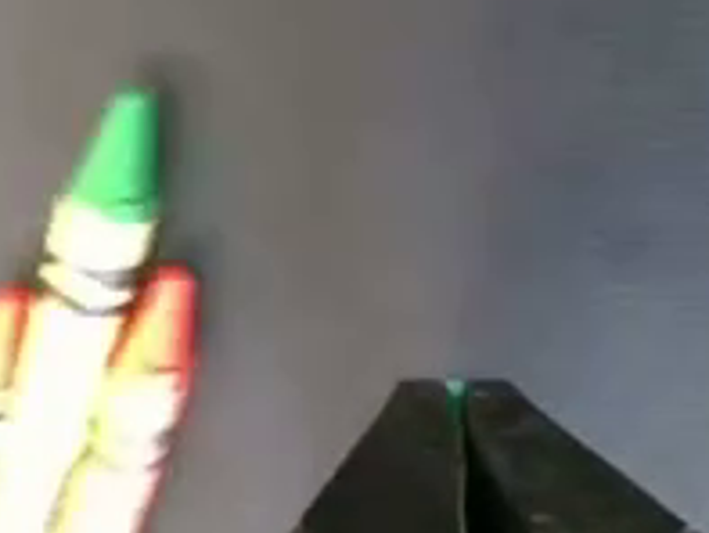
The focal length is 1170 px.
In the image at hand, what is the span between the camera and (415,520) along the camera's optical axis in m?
0.077

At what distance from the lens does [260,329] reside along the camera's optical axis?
5.11 inches

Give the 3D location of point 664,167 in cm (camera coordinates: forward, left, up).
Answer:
(11.3, -3.0, 1.0)

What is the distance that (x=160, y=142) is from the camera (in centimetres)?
11.9

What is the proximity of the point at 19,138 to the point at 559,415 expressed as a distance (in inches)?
2.58

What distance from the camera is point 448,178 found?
0.117 m

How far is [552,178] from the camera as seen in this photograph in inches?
4.53

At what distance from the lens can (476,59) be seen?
0.363 feet

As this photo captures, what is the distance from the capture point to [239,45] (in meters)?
0.114

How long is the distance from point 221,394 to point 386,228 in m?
0.030

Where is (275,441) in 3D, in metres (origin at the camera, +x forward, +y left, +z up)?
(0.137, 0.009, -0.020)

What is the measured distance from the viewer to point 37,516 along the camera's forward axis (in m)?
0.132

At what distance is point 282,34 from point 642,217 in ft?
0.131

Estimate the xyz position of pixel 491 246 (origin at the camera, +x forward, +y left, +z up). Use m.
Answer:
(0.120, -0.014, 0.002)

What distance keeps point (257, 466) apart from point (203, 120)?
4.4 cm

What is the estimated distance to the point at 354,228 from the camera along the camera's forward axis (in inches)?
4.79
